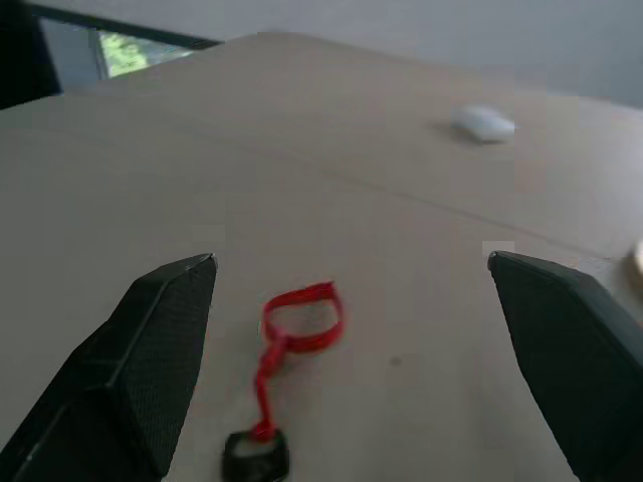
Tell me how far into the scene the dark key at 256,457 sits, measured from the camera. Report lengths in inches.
5.6 inches.

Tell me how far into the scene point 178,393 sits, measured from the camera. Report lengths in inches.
2.9 inches.

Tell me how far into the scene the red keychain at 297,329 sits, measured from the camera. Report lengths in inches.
7.6 inches.

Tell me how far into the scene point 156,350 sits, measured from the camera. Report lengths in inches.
2.6 inches.

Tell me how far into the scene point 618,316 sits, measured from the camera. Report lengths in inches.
2.5 inches.

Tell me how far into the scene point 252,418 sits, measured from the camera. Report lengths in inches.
6.1 inches.

